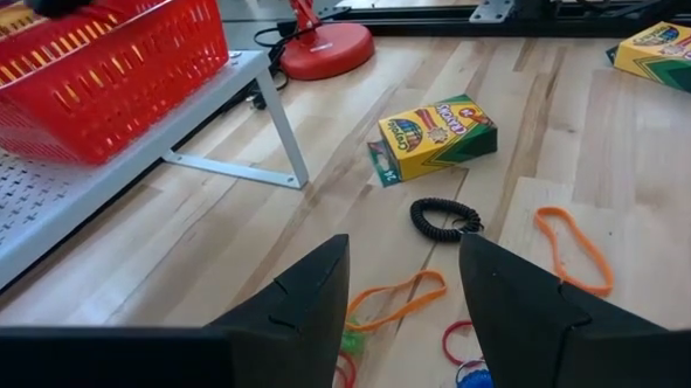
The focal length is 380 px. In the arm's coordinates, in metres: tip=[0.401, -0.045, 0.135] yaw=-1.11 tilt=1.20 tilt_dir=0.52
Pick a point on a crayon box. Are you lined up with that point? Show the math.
Crayon box: at (439, 137)
Spot straight below the gripper: below the picture
Error right in the picture ≈ 0.030 m
Error up in the picture ≈ 0.218 m
Picture right, in the arm's axes = (cos(yaw), sin(yaw)) = (cos(-1.11), sin(-1.11)) = (0.445, -0.896)
Picture up, in the arm's axes = (-sin(yaw), cos(yaw)) = (0.896, 0.445)
Move = error right × picture right + error up × picture up = 0.030 × (0.445, -0.896) + 0.218 × (0.896, 0.445) = (0.209, 0.070) m
Target = tip + move = (0.401, -0.045) + (0.209, 0.070) = (0.610, 0.025) m
Length of the move = √(0.209² + 0.070²) = 0.220 m
Lined up (within 0.02 m)? 0.220 ≥ 0.02, so no
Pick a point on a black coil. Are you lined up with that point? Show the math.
Black coil: at (446, 217)
Spot straight below the gripper: below the picture
Error right in the picture ≈ 0.025 m
Error up in the picture ≈ 0.144 m
Picture right, in the arm's axes = (cos(yaw), sin(yaw)) = (cos(-1.11), sin(-1.11)) = (0.445, -0.896)
Picture up, in the arm's axes = (-sin(yaw), cos(yaw)) = (0.896, 0.445)
Move = error right × picture right + error up × picture up = 0.025 × (0.445, -0.896) + 0.144 × (0.896, 0.445) = (0.140, 0.042) m
Target = tip + move = (0.401, -0.045) + (0.140, 0.042) = (0.541, -0.003) m
Length of the move = √(0.140² + 0.042²) = 0.146 m
Lined up (within 0.02 m)? 0.146 ≥ 0.02, so no
